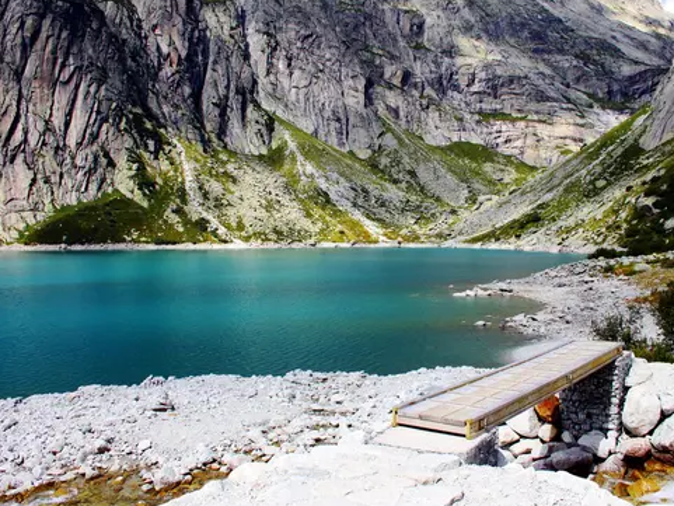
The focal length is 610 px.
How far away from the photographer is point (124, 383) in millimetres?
36261

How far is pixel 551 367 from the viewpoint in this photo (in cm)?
2106

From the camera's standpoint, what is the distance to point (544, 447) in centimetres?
2218

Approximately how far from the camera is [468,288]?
3037 inches

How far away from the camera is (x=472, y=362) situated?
38.9m

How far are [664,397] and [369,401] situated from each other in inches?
481

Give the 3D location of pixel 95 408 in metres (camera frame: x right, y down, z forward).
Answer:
(-10.72, 6.94, 27.95)

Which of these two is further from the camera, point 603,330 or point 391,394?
point 603,330

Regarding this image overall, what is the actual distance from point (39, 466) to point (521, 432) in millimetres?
17159

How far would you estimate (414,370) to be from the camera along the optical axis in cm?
3630

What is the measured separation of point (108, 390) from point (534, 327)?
31825 mm

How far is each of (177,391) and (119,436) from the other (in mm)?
7392

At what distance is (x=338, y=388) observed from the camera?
3116 centimetres

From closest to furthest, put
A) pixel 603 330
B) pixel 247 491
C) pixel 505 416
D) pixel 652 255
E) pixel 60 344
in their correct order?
pixel 247 491 < pixel 505 416 < pixel 603 330 < pixel 60 344 < pixel 652 255

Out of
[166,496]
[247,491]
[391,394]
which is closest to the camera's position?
[247,491]

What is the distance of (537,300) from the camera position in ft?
207

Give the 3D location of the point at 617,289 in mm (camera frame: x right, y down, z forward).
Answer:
(28037, 3659, 59674)

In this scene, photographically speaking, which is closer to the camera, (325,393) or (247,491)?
(247,491)

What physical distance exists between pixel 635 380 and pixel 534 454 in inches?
200

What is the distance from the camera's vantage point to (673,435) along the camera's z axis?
1986 centimetres

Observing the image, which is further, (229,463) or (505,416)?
(229,463)

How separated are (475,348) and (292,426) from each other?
2164 cm

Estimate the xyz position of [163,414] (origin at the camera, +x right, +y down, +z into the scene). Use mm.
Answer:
(-7436, 6922, 26752)
